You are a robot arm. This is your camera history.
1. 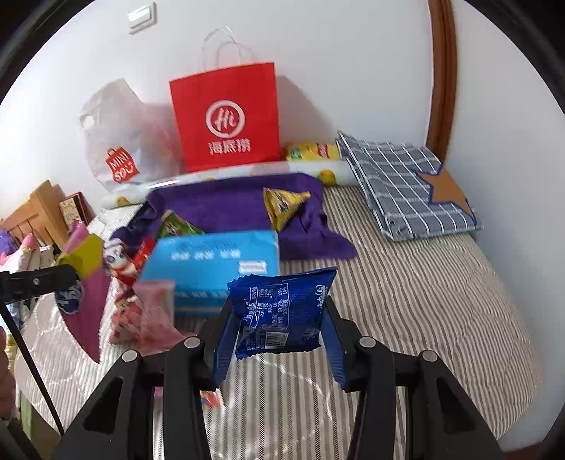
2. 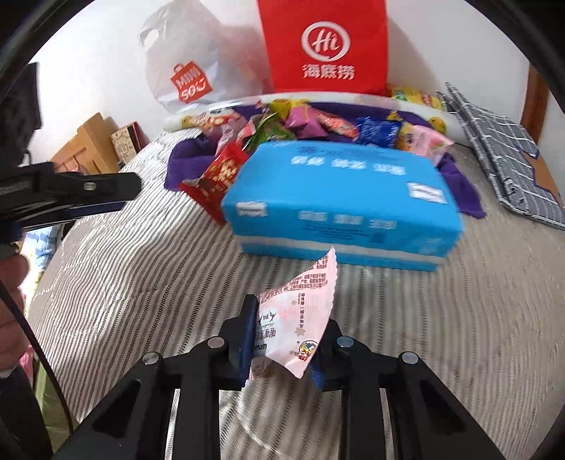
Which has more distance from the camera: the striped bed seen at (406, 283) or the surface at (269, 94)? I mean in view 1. It would be the surface at (269, 94).
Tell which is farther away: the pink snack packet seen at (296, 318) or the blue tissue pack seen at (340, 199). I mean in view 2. I think the blue tissue pack.
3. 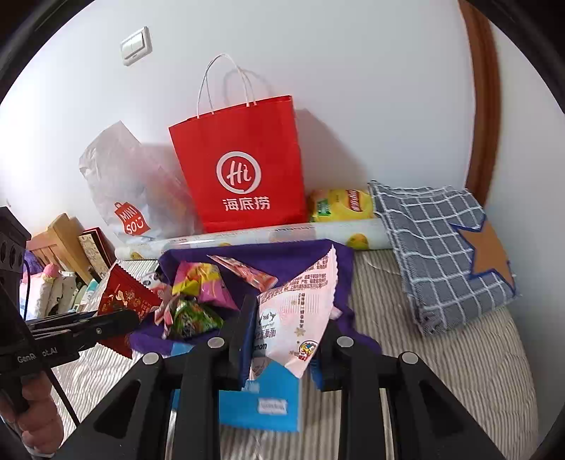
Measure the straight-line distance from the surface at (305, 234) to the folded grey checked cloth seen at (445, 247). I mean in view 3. Somewhere around 0.263 meters.
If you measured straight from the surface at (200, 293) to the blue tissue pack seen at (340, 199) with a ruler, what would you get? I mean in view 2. Straight line: 0.120 meters.
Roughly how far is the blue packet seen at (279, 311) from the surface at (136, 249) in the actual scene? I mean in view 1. It's about 0.275 meters.
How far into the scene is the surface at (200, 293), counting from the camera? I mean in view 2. Roughly 0.155 meters from the viewpoint.
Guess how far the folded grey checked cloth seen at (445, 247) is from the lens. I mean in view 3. Somewhere near 0.303 meters.
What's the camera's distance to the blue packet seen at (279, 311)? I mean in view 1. That's 0.103 meters.
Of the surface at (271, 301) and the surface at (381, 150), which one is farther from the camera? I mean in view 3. The surface at (381, 150), by depth.
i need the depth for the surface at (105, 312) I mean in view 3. Looks like 0.130 meters.
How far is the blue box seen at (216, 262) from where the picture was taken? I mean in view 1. Looks like 0.213 meters.
